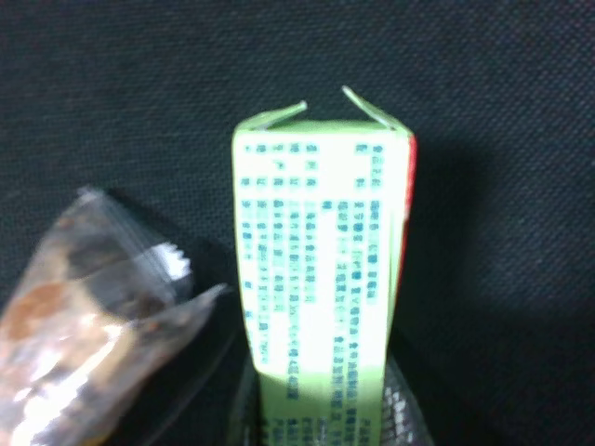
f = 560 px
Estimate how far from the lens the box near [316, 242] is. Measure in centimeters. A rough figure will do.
It's 9 centimeters away.
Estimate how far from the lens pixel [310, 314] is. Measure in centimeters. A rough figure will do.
It's 9 centimeters away.
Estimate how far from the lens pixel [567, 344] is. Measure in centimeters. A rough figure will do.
It's 16 centimeters away.
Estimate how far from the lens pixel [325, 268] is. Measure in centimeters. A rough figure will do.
It's 9 centimeters away.
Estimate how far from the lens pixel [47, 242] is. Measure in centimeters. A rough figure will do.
It's 14 centimeters away.
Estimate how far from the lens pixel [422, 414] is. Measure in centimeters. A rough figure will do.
It's 8 centimeters away.
